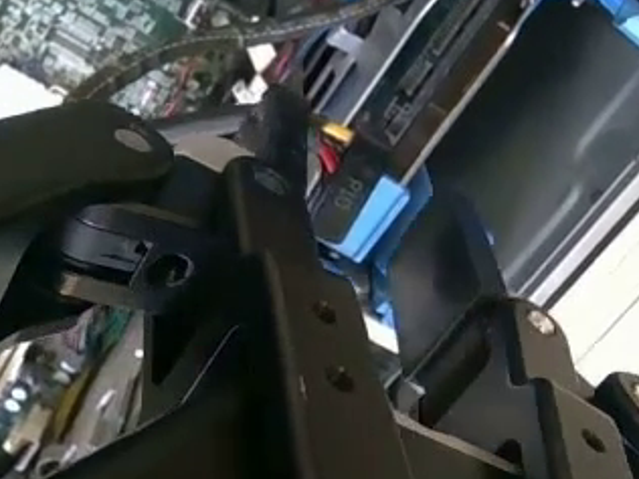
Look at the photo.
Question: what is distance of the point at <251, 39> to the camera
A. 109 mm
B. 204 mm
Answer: B

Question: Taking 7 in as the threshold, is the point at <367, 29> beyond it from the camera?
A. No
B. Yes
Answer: B

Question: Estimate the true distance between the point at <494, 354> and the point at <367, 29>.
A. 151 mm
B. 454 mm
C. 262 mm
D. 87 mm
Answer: A

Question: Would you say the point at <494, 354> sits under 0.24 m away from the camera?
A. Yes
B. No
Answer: A

